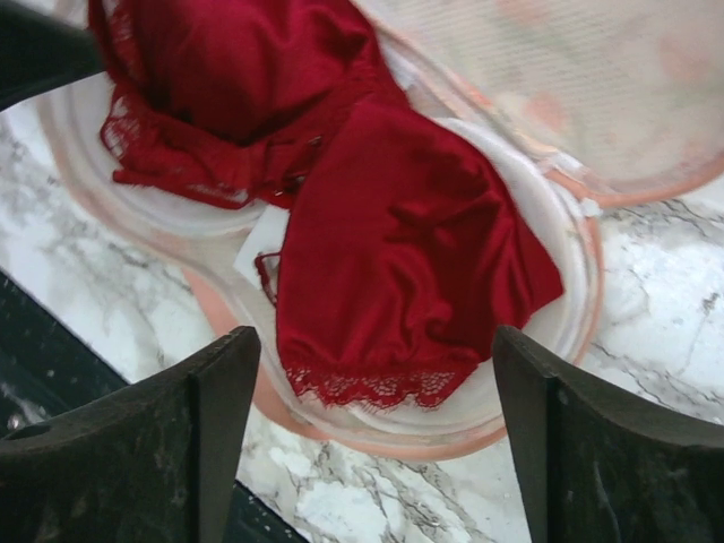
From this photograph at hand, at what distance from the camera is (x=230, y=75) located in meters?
0.229

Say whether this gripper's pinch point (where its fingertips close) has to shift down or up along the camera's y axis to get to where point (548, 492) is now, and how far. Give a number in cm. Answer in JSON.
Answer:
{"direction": "down", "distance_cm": 2.6}

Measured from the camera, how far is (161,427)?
89mm

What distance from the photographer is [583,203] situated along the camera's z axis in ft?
0.719

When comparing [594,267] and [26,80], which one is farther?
[594,267]

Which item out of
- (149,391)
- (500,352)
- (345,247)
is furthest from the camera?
(345,247)

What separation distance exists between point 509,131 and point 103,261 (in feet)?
0.839

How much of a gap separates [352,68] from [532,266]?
0.121m

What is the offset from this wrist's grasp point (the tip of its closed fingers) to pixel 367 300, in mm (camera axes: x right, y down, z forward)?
(0, -5, 97)

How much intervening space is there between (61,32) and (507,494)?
278mm

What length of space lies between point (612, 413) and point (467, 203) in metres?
0.147

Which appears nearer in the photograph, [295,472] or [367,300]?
[367,300]

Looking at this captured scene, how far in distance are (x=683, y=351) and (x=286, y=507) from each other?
237 mm

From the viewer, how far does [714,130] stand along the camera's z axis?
0.213 metres

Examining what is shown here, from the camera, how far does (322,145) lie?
0.730 ft

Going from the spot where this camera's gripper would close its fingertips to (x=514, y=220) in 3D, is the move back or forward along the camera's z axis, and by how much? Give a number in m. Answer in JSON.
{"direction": "forward", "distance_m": 0.054}

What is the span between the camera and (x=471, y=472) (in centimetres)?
26.2

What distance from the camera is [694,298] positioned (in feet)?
0.728

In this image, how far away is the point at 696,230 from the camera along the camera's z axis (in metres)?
0.219

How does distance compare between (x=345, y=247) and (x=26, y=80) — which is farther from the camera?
(x=345, y=247)

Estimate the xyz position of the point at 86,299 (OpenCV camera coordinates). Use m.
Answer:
(-0.176, 0.018, 0.324)

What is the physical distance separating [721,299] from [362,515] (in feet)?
0.729

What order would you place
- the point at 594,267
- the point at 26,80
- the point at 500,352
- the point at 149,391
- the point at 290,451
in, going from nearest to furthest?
the point at 149,391 → the point at 500,352 → the point at 26,80 → the point at 594,267 → the point at 290,451

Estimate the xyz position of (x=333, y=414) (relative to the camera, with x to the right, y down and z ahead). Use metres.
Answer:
(-0.014, 0.072, 0.249)

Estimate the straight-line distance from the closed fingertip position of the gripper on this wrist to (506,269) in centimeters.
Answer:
8.2

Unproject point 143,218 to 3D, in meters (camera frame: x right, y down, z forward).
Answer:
(-0.118, -0.029, 0.275)

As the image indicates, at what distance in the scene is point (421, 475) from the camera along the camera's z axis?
0.887 feet
